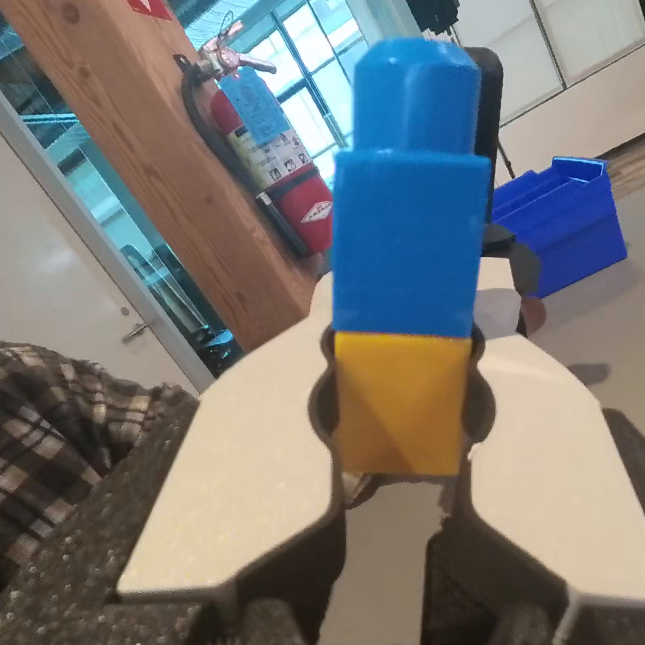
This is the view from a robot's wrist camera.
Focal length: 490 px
### What's the z-distance of the yellow block located at x=401, y=404 from the camera?
A: 55 millimetres B: 234 millimetres C: 113 millimetres
C

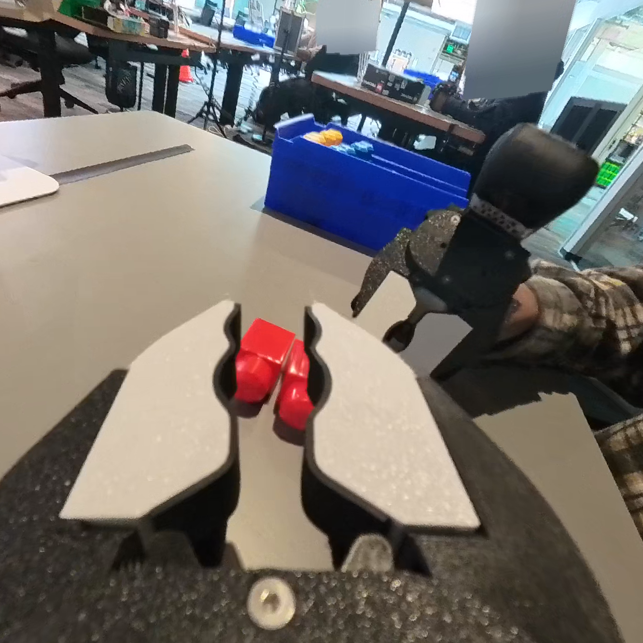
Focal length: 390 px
### What's the z-distance of pixel x=235, y=496 from the camera?
A: 73 millimetres B: 148 millimetres
A

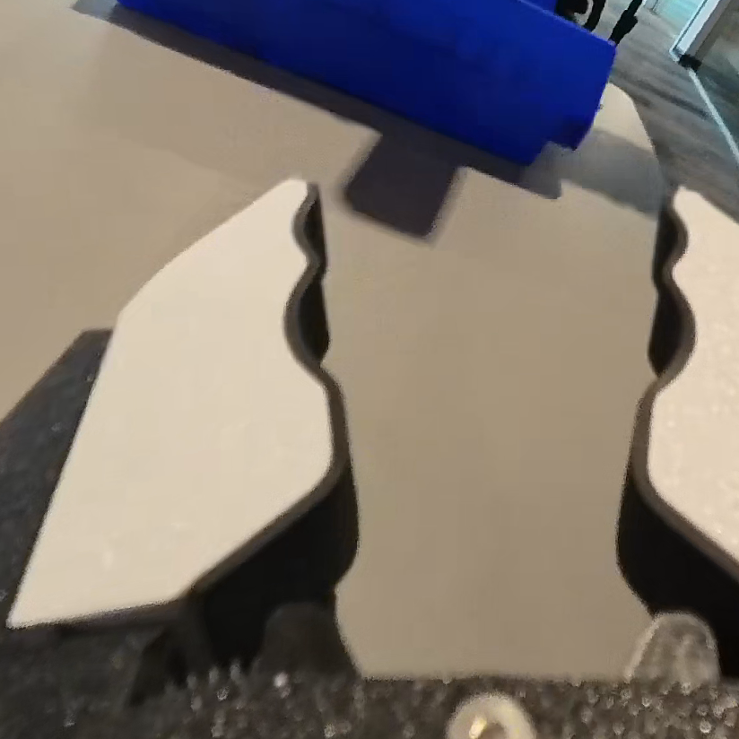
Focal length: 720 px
### What's the z-distance of pixel x=468, y=672 from the camera?
A: 113 millimetres B: 224 millimetres C: 878 millimetres D: 444 millimetres
B

